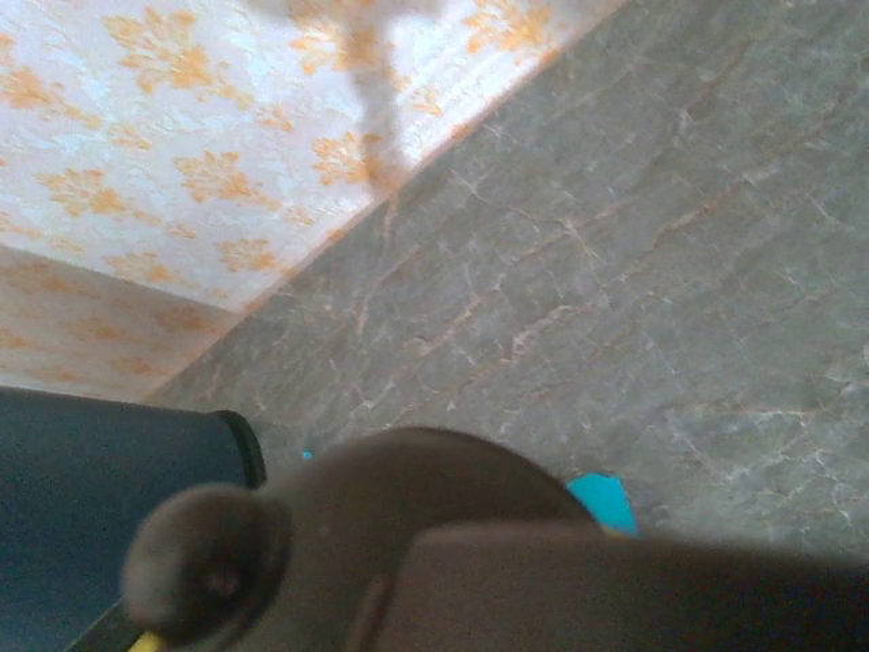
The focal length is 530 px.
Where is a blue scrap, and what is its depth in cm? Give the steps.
Position in the image: (604, 500)
Edge pixels: (584, 474), (637, 530)
Span in the image = sqrt((637 - 584)^2 + (530 - 474)^2) = 77 px
True span ≈ 2.9 cm
Distance = focal length * true span / span in the image = 530 * 2.9 / 77 = 20.0 cm
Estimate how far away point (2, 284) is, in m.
0.45
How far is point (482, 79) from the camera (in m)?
0.32
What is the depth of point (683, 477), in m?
0.20
